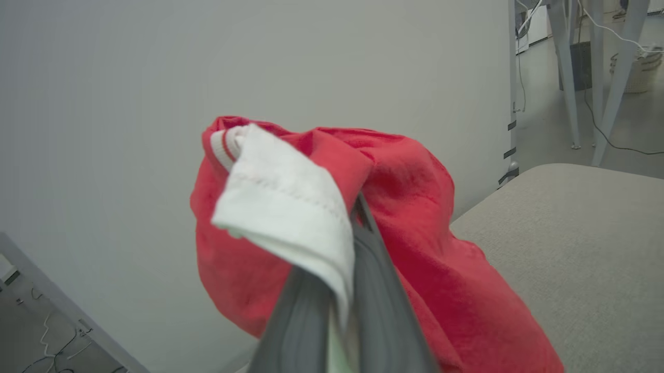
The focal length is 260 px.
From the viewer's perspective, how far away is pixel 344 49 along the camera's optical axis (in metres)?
0.512

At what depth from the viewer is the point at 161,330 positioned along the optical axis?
542mm

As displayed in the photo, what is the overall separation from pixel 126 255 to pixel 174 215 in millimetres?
117

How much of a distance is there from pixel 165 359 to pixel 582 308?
793 mm

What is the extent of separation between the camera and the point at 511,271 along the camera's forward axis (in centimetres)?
38.2

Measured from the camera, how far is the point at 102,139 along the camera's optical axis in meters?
0.404

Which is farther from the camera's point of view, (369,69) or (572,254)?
(369,69)

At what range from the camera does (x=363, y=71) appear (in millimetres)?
539

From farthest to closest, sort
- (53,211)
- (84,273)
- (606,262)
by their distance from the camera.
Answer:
1. (84,273)
2. (53,211)
3. (606,262)

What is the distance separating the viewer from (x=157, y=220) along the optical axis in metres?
0.472

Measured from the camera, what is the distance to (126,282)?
48.4 cm

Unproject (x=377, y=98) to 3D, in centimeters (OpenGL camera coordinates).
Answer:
(10.3, 17.9, -56.9)

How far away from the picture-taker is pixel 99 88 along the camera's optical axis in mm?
383

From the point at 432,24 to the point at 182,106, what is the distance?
553 mm

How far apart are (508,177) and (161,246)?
39.07 inches

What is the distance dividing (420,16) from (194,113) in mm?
515

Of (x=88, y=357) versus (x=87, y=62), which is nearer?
(x=87, y=62)

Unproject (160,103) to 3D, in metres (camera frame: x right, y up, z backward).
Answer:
(-0.288, 0.127, -0.421)

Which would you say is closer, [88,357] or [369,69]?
[369,69]

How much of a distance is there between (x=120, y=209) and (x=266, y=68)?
367 millimetres

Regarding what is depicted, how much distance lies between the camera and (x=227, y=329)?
598 millimetres

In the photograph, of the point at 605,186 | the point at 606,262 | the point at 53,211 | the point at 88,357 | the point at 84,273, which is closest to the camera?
the point at 606,262

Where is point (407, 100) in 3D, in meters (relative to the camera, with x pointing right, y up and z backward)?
(0.180, 0.185, -0.598)
